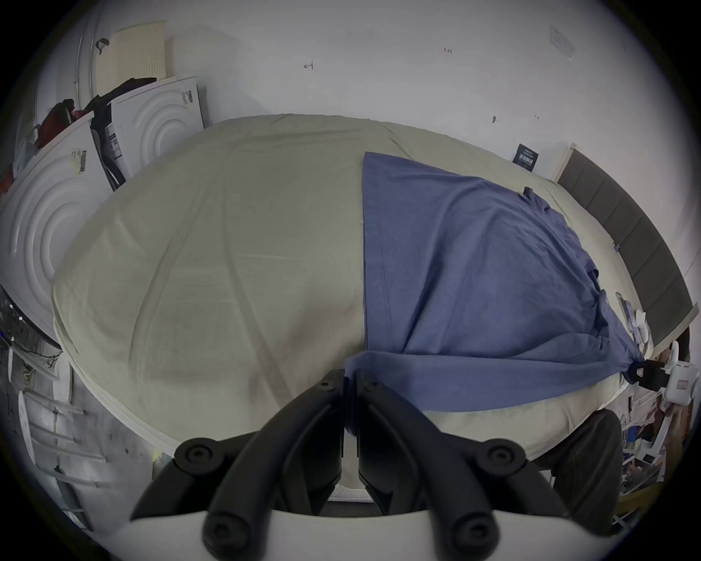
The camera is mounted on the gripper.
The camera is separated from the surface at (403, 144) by 49.4 cm.
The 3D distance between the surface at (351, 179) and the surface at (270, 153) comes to 21.9 cm.
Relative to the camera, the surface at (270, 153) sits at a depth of 38.2 cm.
